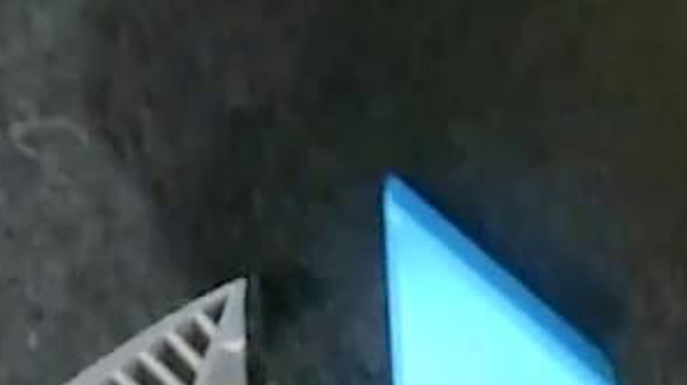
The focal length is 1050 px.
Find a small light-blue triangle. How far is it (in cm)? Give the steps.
Position in the image: (481, 367)
Edge pixels: (390, 368), (605, 356)
Apparent size = sqrt((605 - 390)^2 + (368 - 356)^2) = 215 px
Real size: about 2.5 cm
Depth = focal length * real size / apparent size = 1050 * 2.5 / 215 = 12.2 cm
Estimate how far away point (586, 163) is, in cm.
11.3
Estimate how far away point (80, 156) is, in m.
0.11
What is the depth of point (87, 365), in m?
0.12
